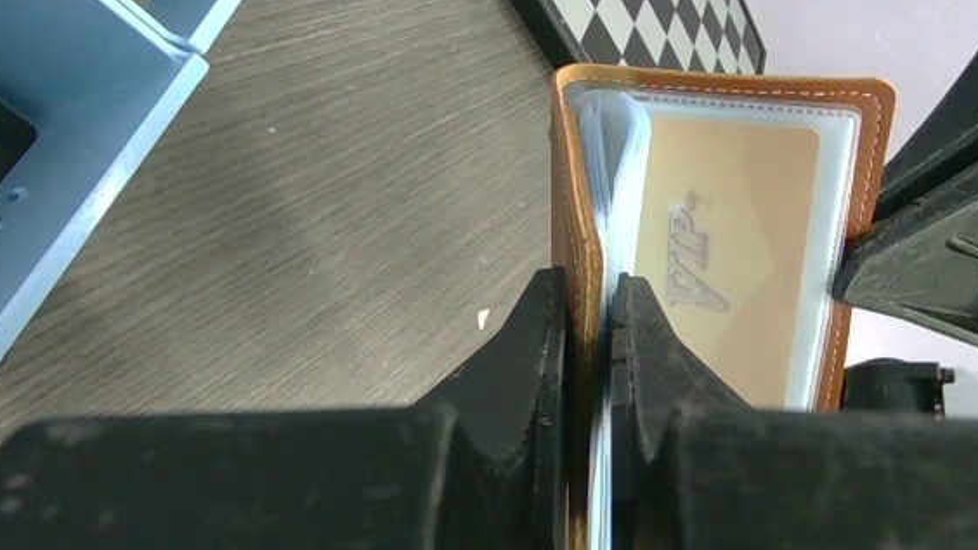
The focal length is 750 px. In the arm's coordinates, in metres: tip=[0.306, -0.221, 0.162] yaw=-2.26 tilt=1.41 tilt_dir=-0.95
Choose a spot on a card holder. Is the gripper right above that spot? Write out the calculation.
Card holder: pixel (718, 169)
Going straight down, the gripper lands at: (168, 357)
Offset right in the picture: about 0.025 m
Offset up in the picture: about 0.030 m
Picture right, in the arm's axes = (cos(yaw), sin(yaw)) = (cos(-2.26), sin(-2.26)) = (-0.636, -0.772)
Picture up, in the arm's axes = (-sin(yaw), cos(yaw)) = (0.772, -0.636)
Move = offset right * picture right + offset up * picture up = 0.025 * (-0.636, -0.772) + 0.030 * (0.772, -0.636) = (0.007, -0.038) m
Target = tip + move = (0.306, -0.221) + (0.007, -0.038) = (0.313, -0.259) m
Length of the move = sqrt(0.007^2 + (-0.038)^2) = 0.039 m
Lined up (within 0.02 m)? 0.039 >= 0.02, so no
